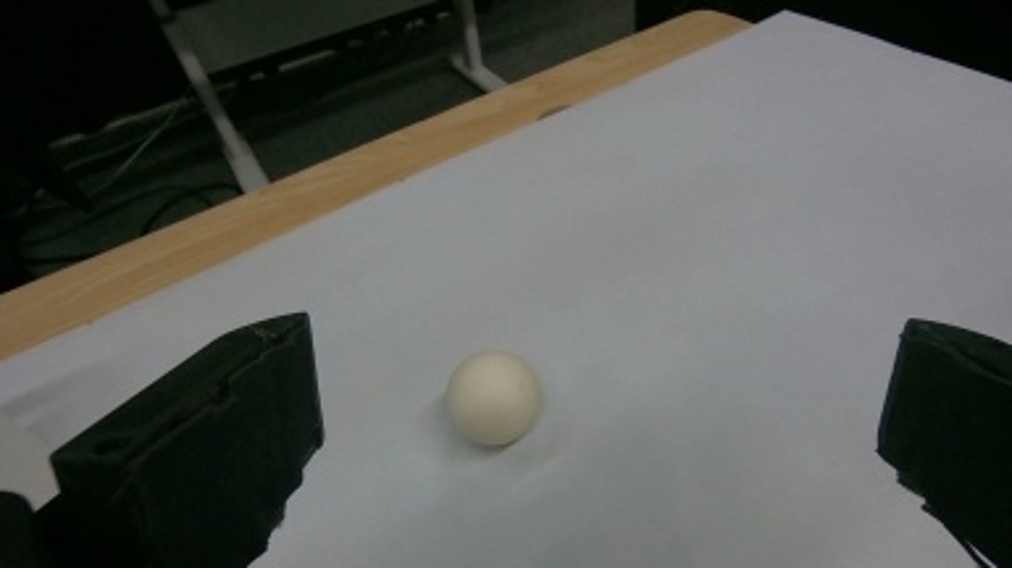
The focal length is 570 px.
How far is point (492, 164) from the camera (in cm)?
38.6
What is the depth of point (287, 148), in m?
1.543
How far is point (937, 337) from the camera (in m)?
0.075
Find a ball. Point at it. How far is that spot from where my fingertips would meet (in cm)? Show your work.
Where the fingertips would meet: at (598, 348), depth ≈ 11.2 cm
Ball: at (498, 395), depth ≈ 22.5 cm
Forward = object depth - fingertip depth = 22.5 - 11.2 = 11.3 cm
Right of the fingertips ≈ -2.9 cm
Down from the fingertips ≈ 2.5 cm
Distance = √(forward² + right² + down²) = √(11.3² + (-2.9)² + 2.5²) = 11.9 cm
